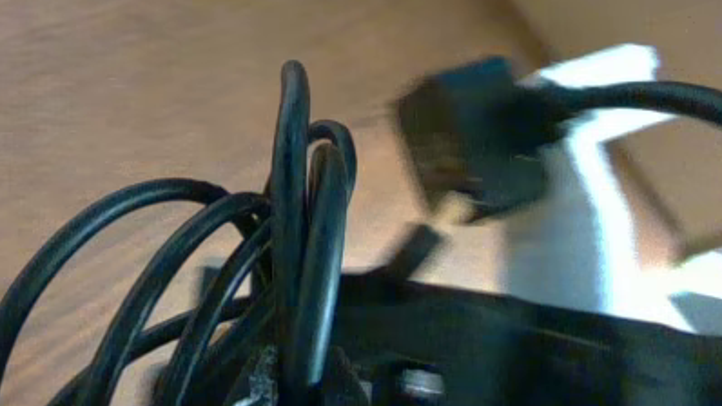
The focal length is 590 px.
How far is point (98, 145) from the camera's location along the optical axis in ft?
1.151

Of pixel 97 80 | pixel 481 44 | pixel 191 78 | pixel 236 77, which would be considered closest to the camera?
pixel 97 80

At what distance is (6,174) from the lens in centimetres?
30.8

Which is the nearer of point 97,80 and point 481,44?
point 97,80

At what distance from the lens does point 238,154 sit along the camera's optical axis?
16.44 inches

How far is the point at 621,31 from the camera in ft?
2.645

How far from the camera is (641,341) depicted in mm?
130

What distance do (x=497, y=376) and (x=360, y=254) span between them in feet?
1.032

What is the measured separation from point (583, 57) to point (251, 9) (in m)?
0.538

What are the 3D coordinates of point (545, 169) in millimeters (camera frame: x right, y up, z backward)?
(47, 9, -155)

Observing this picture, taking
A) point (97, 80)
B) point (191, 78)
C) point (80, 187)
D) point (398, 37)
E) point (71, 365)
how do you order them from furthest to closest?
1. point (398, 37)
2. point (191, 78)
3. point (97, 80)
4. point (80, 187)
5. point (71, 365)

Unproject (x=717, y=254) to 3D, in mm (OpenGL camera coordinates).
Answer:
(480, -68, -841)

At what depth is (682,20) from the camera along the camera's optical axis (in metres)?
0.763

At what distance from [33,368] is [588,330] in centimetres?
26.3

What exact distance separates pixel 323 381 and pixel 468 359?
0.067 m

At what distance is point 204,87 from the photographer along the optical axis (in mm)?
422

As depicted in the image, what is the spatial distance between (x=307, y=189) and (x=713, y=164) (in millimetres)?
866

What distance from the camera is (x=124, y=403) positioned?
30.3 centimetres

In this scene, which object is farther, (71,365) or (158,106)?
(158,106)

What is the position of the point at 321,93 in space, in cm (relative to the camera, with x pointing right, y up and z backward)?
(-3.4, 9.5, -50.2)

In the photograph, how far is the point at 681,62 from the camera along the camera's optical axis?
2.580ft

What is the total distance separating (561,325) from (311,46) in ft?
1.386

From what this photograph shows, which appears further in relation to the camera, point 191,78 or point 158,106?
point 191,78
